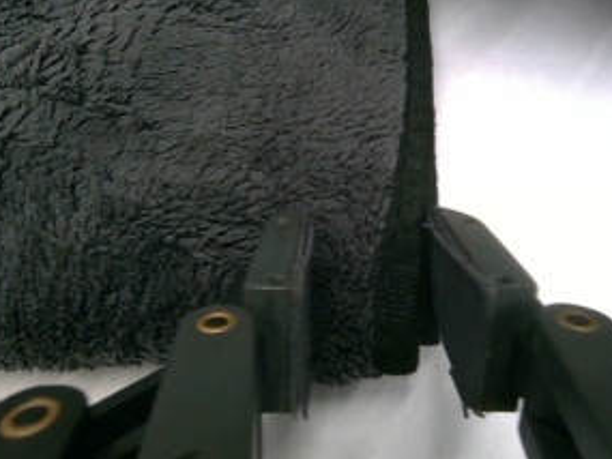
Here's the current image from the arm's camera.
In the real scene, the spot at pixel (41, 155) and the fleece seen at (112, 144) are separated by 1.5 centimeters, point to point.
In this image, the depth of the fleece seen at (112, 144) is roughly 11.4 centimeters.
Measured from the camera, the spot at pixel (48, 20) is 13.6 centimeters away.
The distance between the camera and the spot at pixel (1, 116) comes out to 10.8 centimeters.
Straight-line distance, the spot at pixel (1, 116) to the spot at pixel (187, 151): 4.2 centimeters.
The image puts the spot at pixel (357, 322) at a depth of 9.6 centimeters.
